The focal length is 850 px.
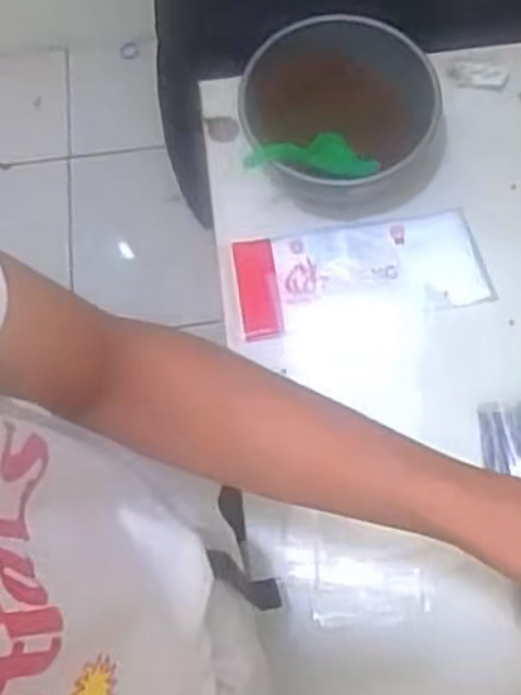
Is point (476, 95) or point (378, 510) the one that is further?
point (476, 95)

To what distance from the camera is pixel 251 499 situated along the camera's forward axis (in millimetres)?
799

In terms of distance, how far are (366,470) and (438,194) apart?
50.1 cm

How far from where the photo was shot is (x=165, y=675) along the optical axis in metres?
0.441

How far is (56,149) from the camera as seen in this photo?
1.757 m

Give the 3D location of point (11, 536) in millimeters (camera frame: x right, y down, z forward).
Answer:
(-99, 75, 369)

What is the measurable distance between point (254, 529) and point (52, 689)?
0.428 meters

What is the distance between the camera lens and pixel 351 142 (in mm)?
907

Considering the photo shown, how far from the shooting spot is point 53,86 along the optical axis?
5.818ft

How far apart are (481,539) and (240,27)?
0.677 meters

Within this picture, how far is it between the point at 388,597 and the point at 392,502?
34.2 cm

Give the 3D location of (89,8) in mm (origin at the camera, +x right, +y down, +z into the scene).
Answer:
(-335, -683, 1708)

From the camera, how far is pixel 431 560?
0.762 meters

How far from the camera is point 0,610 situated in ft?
1.117

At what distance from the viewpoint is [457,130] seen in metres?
0.901

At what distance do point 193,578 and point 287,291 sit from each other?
417 millimetres

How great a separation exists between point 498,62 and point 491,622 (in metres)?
0.591

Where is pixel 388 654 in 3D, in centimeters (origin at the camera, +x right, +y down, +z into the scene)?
(11.3, 25.9, 74.8)

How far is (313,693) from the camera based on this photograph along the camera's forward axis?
74.6 centimetres
